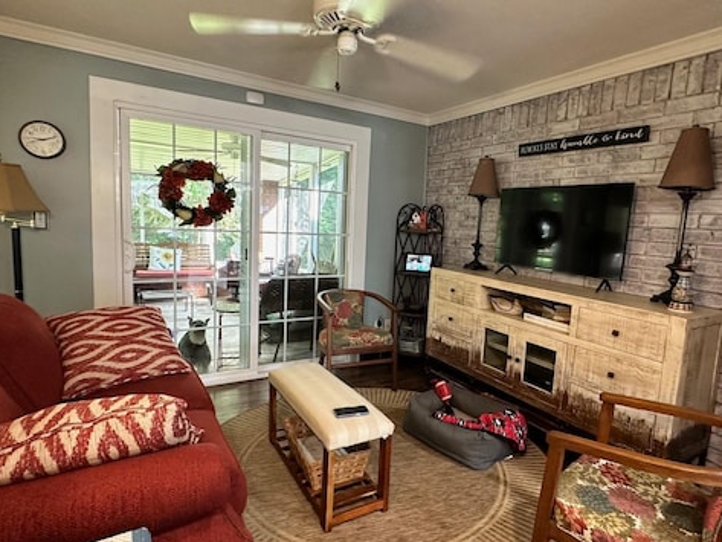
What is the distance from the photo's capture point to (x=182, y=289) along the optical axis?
10.8ft

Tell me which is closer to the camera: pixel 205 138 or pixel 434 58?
pixel 434 58

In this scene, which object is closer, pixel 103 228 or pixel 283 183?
pixel 103 228

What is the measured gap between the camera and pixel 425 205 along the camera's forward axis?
13.7 ft

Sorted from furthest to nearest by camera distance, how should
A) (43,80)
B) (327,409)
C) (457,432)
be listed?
(43,80)
(457,432)
(327,409)

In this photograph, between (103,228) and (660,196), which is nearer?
(660,196)

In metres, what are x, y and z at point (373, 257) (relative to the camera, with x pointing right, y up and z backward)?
(0.14, 0.13, -3.94)

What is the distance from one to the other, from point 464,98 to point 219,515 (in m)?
3.31

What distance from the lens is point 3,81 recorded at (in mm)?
2634

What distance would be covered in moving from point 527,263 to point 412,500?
183cm

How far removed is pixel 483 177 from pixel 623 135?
3.46 feet

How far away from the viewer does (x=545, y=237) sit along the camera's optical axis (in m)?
2.85

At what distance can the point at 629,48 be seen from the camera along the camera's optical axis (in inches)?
87.8

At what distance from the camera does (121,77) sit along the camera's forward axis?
2.90 m

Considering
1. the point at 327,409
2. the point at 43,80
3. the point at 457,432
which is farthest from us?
the point at 43,80

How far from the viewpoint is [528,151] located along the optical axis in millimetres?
3019

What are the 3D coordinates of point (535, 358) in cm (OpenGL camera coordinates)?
(112, -55, -257)

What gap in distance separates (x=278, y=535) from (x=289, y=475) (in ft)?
1.34

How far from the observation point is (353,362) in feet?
11.2

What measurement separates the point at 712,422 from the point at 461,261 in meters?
2.47

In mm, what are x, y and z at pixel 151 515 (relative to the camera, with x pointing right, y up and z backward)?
(-489, -578, -1033)

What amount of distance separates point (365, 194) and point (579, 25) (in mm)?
2120

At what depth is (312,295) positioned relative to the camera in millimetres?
3768
